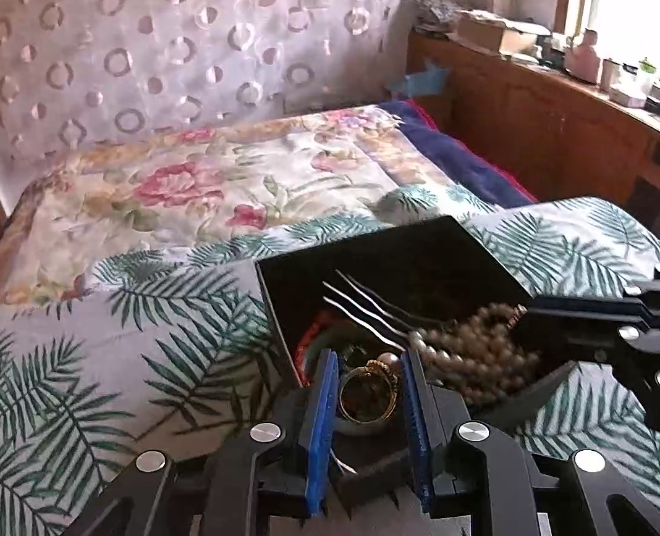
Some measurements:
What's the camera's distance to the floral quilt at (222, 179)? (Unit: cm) Approximately 99 centimetres
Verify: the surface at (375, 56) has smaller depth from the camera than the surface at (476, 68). No
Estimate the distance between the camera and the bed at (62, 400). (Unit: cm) Approximately 20 centimetres
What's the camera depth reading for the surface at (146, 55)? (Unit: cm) Approximately 149 centimetres
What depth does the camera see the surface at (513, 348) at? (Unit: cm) Approximately 18 centimetres
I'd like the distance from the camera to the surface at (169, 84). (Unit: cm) Approximately 163 centimetres
